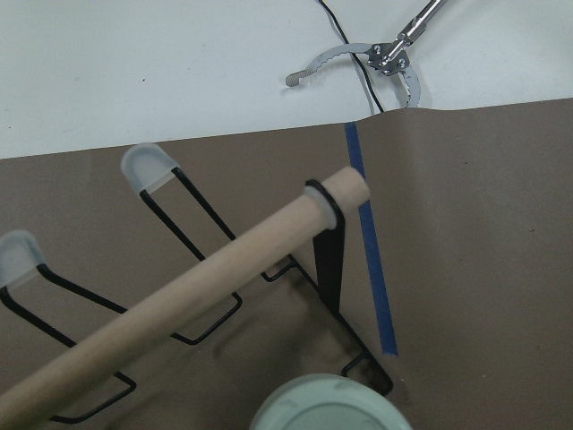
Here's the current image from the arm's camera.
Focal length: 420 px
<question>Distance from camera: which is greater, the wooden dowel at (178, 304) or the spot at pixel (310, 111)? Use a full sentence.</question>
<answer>In terms of distance to the camera, between the wooden dowel at (178, 304) and the spot at pixel (310, 111) the larger belongs to the spot at pixel (310, 111).</answer>
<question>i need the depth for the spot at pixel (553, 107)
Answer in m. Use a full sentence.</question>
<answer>Looking through the camera, the spot at pixel (553, 107) is about 0.357 m away.</answer>
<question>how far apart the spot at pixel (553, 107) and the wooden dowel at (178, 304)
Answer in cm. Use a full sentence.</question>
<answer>The distance of the spot at pixel (553, 107) from the wooden dowel at (178, 304) is about 37.0 cm.</answer>
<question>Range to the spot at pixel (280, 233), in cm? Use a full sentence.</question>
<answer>Looking through the camera, the spot at pixel (280, 233) is about 13.5 cm away.</answer>
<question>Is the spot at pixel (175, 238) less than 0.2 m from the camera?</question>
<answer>No.</answer>
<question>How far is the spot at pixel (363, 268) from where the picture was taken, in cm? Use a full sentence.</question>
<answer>The spot at pixel (363, 268) appears at a camera distance of 31.2 cm.</answer>
